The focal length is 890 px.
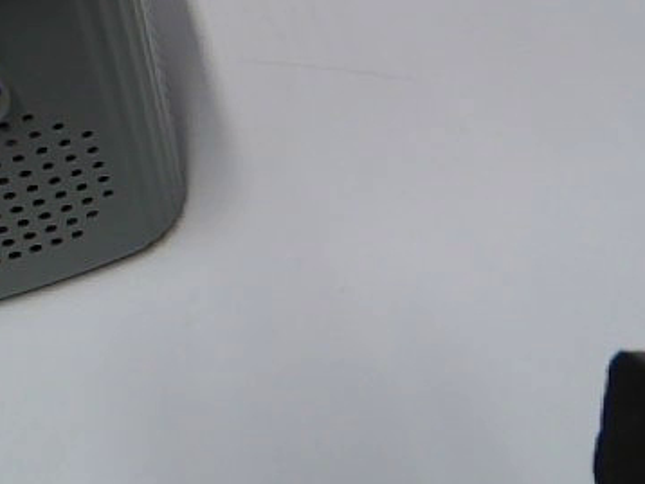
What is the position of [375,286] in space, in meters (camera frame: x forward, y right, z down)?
(0.422, 0.025, 0.021)

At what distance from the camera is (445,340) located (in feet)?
1.321

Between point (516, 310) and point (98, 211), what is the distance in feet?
0.633

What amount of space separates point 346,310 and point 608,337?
0.368 ft

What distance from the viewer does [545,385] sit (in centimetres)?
38.9

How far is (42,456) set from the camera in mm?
380

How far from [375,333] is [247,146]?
0.135 m

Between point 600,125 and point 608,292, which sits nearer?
point 608,292

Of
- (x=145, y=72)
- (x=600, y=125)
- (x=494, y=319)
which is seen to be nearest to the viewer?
(x=145, y=72)

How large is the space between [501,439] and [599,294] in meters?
0.086

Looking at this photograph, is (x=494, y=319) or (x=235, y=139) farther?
(x=235, y=139)

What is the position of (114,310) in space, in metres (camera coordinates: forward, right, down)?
(0.422, -0.100, 0.033)

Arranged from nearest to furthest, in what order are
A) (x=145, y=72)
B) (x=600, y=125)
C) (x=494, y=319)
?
(x=145, y=72) < (x=494, y=319) < (x=600, y=125)

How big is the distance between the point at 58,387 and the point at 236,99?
0.637 feet

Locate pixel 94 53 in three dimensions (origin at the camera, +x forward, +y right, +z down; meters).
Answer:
(0.321, -0.084, -0.070)

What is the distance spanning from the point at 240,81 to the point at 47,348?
193 millimetres

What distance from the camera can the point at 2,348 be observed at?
41.3cm

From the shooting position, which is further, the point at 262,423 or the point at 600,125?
the point at 600,125

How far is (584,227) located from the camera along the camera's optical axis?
437mm

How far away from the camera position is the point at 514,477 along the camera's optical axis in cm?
36.6

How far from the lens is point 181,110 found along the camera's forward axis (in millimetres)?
501

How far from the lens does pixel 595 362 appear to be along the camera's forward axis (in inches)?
15.46

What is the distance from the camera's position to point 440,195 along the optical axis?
0.454 meters
